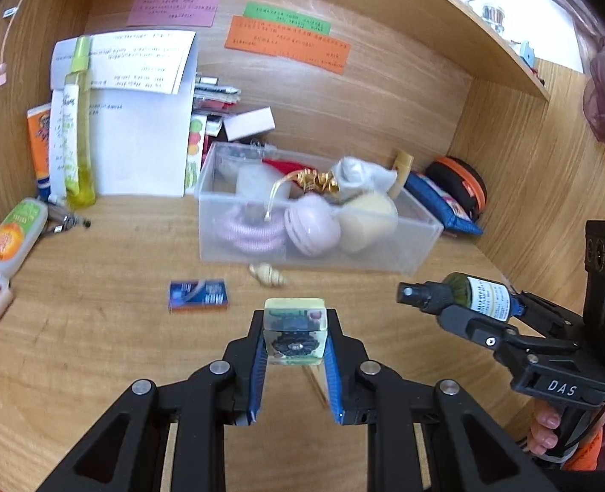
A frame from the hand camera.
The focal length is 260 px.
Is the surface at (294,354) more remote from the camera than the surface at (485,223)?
No.
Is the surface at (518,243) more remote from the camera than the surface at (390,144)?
No.
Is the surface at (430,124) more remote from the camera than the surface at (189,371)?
Yes.
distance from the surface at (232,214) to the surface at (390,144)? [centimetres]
42.9 centimetres.
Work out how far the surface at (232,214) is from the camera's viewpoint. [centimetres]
21.0 centimetres.
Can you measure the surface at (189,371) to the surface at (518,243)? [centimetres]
54.0 centimetres.
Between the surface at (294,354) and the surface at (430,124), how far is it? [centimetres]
58.2 centimetres.
